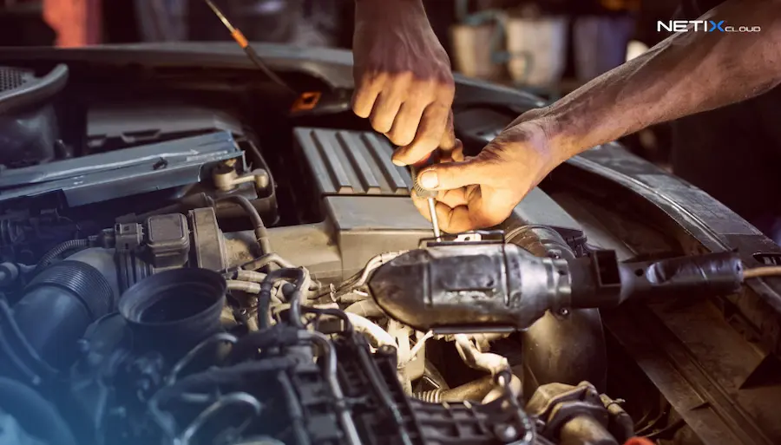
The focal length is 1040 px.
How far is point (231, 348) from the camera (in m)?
0.945
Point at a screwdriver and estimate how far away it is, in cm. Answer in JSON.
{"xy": [427, 194], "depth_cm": 117.6}
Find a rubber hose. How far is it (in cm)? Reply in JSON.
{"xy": [255, 221], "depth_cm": 119.1}
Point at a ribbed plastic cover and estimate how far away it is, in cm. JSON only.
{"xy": [352, 162], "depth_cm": 138.1}
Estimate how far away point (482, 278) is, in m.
0.970
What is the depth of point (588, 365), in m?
1.082
